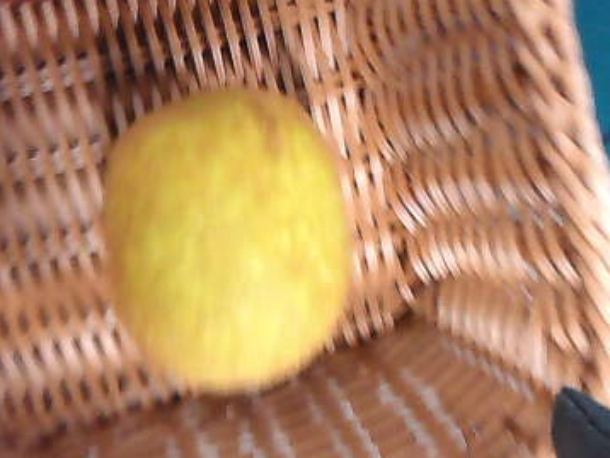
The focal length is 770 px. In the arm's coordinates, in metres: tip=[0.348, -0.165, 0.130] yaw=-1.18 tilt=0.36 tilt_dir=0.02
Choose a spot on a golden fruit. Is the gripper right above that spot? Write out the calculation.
Golden fruit: pixel (229, 237)
Where the gripper would land: (246, 358)
Gap right in the image ≈ -0.004 m
Gap up in the image ≈ 0.028 m
Image right, in the arm's axes = (cos(yaw), sin(yaw)) = (cos(-1.18), sin(-1.18)) = (0.381, -0.925)
Image up, in the arm's axes = (-sin(yaw), cos(yaw)) = (0.925, 0.381)
Move = gap right · image right + gap up · image up = -0.004 · (0.381, -0.925) + 0.028 · (0.925, 0.381) = (0.024, 0.014) m
New position = tip + move = (0.348, -0.165) + (0.024, 0.014) = (0.372, -0.151) m
Length of the move = √(0.024² + 0.014²) = 0.028 m
Lined up (within 0.02 m)? 0.028 ≥ 0.02, so no
